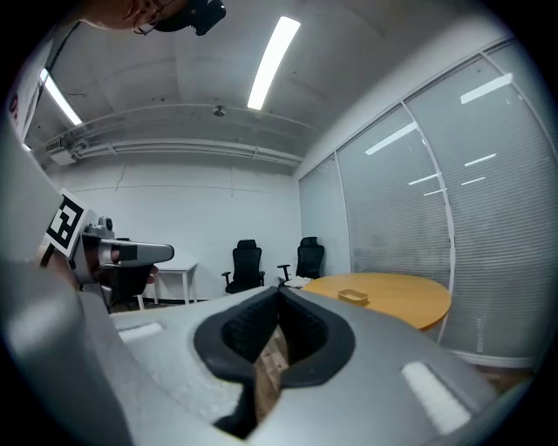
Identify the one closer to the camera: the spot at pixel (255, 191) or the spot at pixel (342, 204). The spot at pixel (342, 204).
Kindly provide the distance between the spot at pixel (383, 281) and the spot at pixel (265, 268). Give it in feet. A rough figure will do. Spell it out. Seven feet.
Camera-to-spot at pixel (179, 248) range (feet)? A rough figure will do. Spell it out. Six feet.
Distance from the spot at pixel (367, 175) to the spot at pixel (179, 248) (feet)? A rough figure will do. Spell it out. Ten feet.
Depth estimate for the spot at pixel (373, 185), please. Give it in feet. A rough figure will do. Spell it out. Four feet.
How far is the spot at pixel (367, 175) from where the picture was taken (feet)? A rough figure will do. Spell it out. Four feet.
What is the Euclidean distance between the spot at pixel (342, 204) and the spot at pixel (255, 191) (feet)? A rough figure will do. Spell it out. Six feet.
